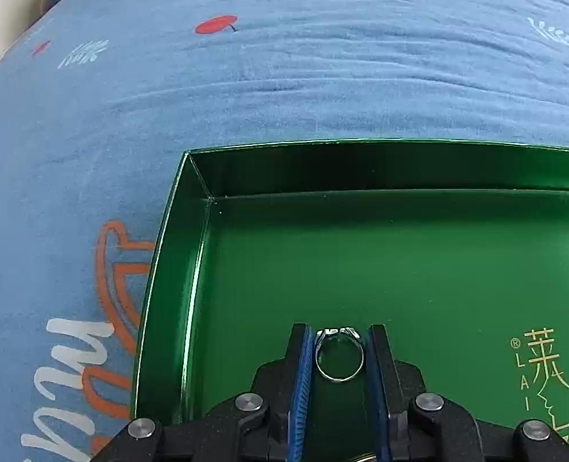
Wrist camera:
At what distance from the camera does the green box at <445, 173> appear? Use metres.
0.145
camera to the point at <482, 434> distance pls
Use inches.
2.5
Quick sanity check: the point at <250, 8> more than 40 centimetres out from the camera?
no
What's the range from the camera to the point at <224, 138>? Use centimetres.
19.9
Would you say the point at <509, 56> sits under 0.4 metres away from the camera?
yes
